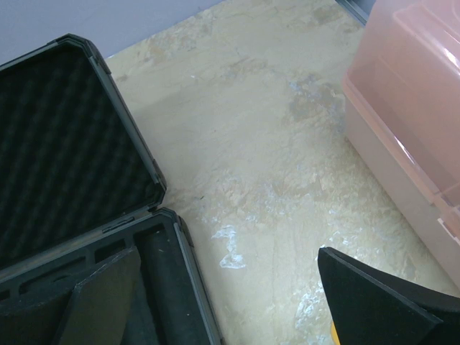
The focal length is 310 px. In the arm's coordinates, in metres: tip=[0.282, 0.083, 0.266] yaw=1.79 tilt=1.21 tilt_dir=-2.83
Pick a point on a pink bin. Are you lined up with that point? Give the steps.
Pink bin: at (438, 83)
Spot straight below the gripper: (277, 301)
Error right in the picture ~ 0.147 m
Error up in the picture ~ 0.133 m
Picture right, in the arm's axes = (cos(yaw), sin(yaw)) = (cos(1.79), sin(1.79)) = (-0.217, 0.976)
Picture up, in the arm's axes = (-sin(yaw), cos(yaw)) = (-0.976, -0.217)
Move = error right * picture right + error up * picture up = 0.147 * (-0.217, 0.976) + 0.133 * (-0.976, -0.217) = (-0.162, 0.115) m
New position = tip + move = (0.282, 0.083) + (-0.162, 0.115) = (0.120, 0.198) m
Distance to move = sqrt((-0.162)**2 + 0.115**2) = 0.199 m
Lined up (within 0.02 m)? 0.199 >= 0.02, so no
